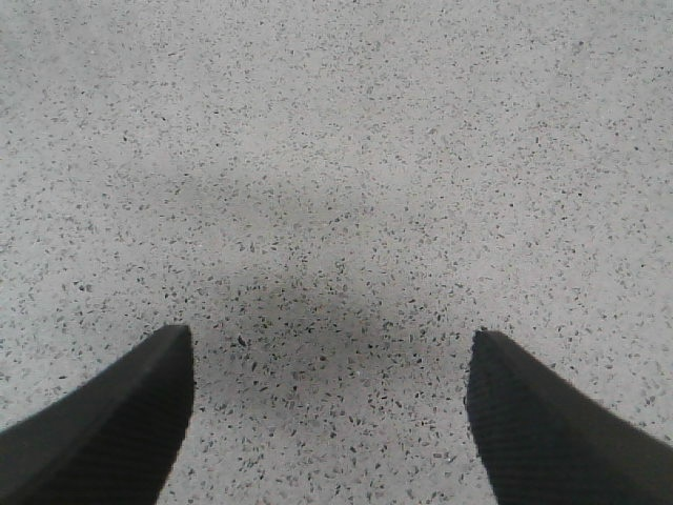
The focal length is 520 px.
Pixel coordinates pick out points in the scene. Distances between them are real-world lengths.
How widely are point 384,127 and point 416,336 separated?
129mm

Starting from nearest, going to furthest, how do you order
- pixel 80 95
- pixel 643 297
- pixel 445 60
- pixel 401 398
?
pixel 401 398
pixel 643 297
pixel 80 95
pixel 445 60

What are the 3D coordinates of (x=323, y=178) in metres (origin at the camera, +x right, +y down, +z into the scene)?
(-0.005, -0.035, 0.294)

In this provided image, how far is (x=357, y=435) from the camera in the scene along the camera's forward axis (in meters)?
0.232

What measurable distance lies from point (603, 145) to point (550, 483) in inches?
10.96

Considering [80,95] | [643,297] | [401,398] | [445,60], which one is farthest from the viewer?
[445,60]

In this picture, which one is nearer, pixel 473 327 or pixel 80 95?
pixel 473 327

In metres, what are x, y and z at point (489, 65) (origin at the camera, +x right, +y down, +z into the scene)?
(0.101, -0.113, 0.337)

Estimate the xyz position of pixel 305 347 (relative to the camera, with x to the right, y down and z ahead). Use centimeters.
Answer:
(-1.3, 5.2, 24.9)

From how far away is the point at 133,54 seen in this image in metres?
0.334

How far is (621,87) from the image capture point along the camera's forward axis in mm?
331

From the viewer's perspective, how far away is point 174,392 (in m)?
0.104

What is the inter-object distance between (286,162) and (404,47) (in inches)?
4.66

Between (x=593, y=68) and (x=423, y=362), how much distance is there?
9.02 inches

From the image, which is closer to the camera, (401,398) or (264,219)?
(401,398)

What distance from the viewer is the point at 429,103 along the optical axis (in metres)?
0.321

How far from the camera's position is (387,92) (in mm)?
325

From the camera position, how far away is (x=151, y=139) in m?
0.304

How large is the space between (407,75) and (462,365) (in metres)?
0.186

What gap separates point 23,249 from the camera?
270mm

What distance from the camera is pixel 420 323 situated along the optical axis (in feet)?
0.841

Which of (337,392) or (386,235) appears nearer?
(337,392)

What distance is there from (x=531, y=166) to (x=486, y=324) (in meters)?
0.103
